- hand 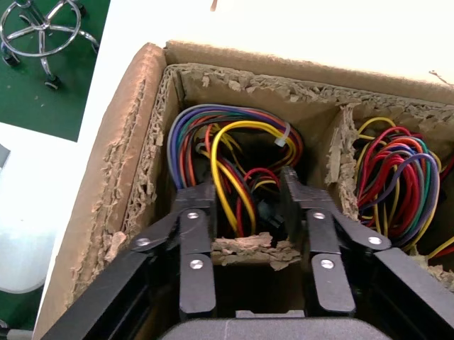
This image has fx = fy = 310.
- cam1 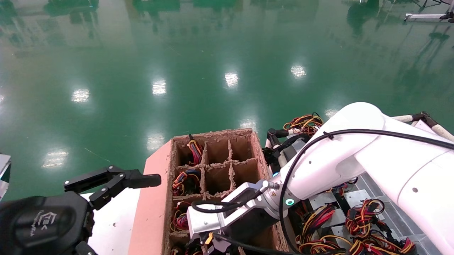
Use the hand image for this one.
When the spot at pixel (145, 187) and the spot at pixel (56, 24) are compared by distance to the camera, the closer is the spot at pixel (145, 187).
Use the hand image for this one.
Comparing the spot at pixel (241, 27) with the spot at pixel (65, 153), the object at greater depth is the spot at pixel (65, 153).
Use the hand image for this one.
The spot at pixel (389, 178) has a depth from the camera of 158 millimetres.
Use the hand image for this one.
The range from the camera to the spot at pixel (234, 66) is 154 millimetres.
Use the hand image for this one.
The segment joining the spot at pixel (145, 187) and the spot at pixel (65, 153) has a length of 851 millimetres.
